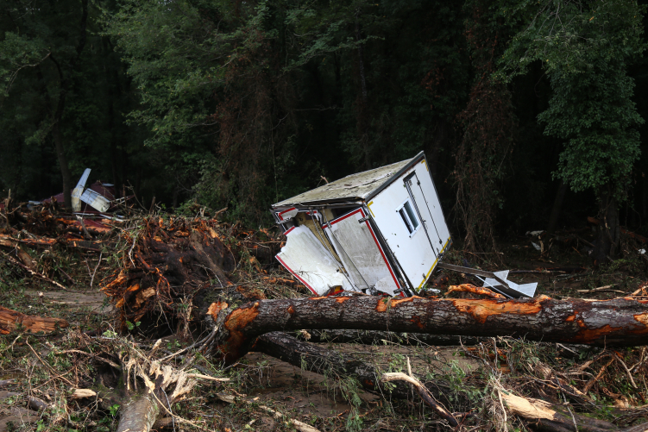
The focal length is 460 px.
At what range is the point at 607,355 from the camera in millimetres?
4173

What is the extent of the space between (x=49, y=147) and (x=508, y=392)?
1142 inches

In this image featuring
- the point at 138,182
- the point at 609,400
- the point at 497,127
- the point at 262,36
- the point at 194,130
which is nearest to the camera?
the point at 609,400

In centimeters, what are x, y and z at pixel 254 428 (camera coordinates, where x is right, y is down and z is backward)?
(-59, 181, -386)

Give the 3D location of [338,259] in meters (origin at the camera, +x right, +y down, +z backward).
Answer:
(0.25, 0.75, -7.90)

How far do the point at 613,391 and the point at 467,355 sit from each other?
1.34 metres

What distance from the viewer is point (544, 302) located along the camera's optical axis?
153 inches

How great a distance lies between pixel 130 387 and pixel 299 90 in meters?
14.1

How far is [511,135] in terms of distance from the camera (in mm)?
11131

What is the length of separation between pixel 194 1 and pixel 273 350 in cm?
1379

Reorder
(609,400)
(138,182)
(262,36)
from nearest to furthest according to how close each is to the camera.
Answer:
(609,400) → (262,36) → (138,182)

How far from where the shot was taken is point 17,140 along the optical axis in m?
25.8

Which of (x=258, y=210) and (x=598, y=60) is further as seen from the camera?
(x=258, y=210)

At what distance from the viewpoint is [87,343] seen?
177 inches

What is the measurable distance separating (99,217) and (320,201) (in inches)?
442

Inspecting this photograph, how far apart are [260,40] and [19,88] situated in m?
11.8

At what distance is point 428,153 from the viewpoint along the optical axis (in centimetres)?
1418

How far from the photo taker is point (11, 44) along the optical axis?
16.0 m

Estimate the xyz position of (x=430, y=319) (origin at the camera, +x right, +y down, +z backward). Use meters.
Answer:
(0.97, 0.95, -4.17)

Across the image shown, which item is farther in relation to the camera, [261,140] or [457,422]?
[261,140]

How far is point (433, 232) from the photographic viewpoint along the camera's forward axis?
947cm

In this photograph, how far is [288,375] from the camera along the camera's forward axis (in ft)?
18.0

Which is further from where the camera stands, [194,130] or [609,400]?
[194,130]
